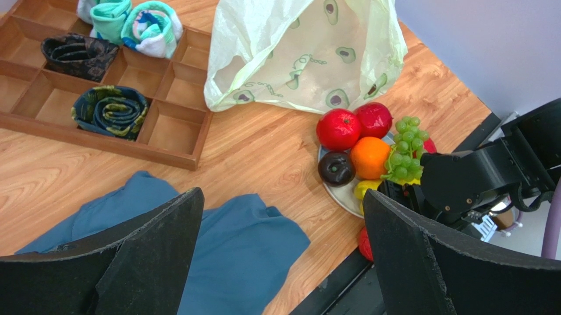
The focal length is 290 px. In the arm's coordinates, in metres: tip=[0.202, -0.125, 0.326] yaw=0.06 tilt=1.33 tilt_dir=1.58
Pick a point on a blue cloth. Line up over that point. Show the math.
Blue cloth: pixel (243, 250)
Spot straight below the gripper: (237, 258)
Error right in the image ≈ 0.009 m
Error up in the image ≈ 0.011 m
Image right, in the arm's axes = (cos(yaw), sin(yaw)) = (cos(0.06), sin(0.06)) = (0.998, 0.060)
Image up, in the arm's axes = (-sin(yaw), cos(yaw)) = (-0.060, 0.998)
Move = error right × image right + error up × image up = 0.009 × (0.998, 0.060) + 0.011 × (-0.060, 0.998) = (0.008, 0.012) m
Goal = tip + move = (0.202, -0.125) + (0.008, 0.012) = (0.210, -0.113) m
Distance to move = √(0.008² + 0.012²) = 0.014 m
Lined up before the move (within 0.02 m)? 0.014 < 0.02, so yes
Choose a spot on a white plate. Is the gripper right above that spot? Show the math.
White plate: pixel (335, 194)
Spot straight below the gripper: (237, 258)
Error right in the image ≈ 0.168 m
Error up in the image ≈ 0.119 m
Image right, in the arm's axes = (cos(yaw), sin(yaw)) = (cos(0.06), sin(0.06)) = (0.998, 0.060)
Image up, in the arm's axes = (-sin(yaw), cos(yaw)) = (-0.060, 0.998)
Move = error right × image right + error up × image up = 0.168 × (0.998, 0.060) + 0.119 × (-0.060, 0.998) = (0.161, 0.129) m
Goal = tip + move = (0.202, -0.125) + (0.161, 0.129) = (0.363, 0.004) m
Distance to move = √(0.161² + 0.129²) = 0.206 m
Lined up (within 0.02 m)? 0.206 ≥ 0.02, so no
